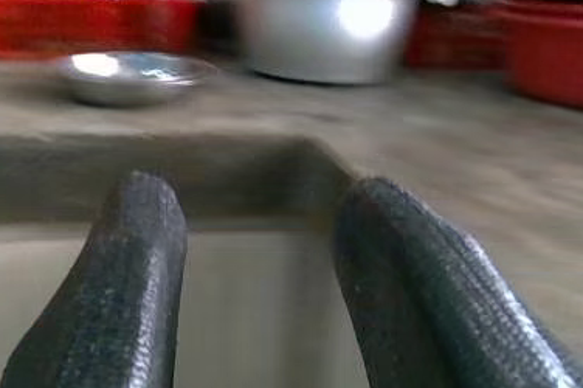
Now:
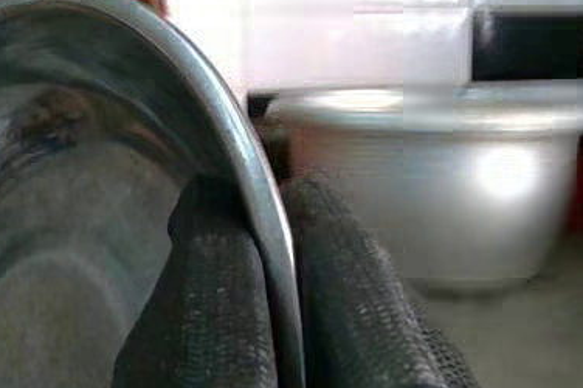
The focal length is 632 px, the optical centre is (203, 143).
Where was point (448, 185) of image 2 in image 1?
[337, 20]
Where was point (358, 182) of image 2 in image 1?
[285, 19]
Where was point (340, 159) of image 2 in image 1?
[275, 5]
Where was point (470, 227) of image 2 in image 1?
[348, 47]
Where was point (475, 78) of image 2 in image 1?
out of view
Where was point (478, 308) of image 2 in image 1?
[348, 92]
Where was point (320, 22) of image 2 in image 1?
out of view
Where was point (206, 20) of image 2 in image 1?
out of view
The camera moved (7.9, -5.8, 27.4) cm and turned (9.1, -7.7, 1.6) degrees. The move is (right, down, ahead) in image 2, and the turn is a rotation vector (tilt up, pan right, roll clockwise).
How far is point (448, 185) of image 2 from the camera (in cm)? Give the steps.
In image 1: (337, 20)
Lens distortion: small
Corrected for the turn = (337, 20) rotated by (-9.1, 7.7, -1.6) degrees = (423, 114)
Shift in y = 114 - 185 = -71 px
Pixels from centre = 114 - 143 = -29 px
Depth = (focal length * move down - pixels from centre * move ahead) / shift = (632 * (-5.8) - (-29) * 27.4) / (-71) = (-3665.6 - (-794.6)) / (-71) = -2871 / (-71) = 40.4 cm
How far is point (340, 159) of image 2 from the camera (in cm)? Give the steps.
In image 1: (275, 5)
Lens distortion: small
Corrected for the turn = (275, 5) rotated by (-9.1, 7.7, -1.6) degrees = (358, 102)
Shift in y = 102 - 159 = -57 px
Pixels from centre = 102 - 143 = -41 px
Depth = (focal length * move down - pixels from centre * move ahead) / shift = (632 * (-5.8) - (-41) * 27.4) / (-57) = (-3665.6 - (-1123.4)) / (-57) = -2542.2 / (-57) = 44.6 cm
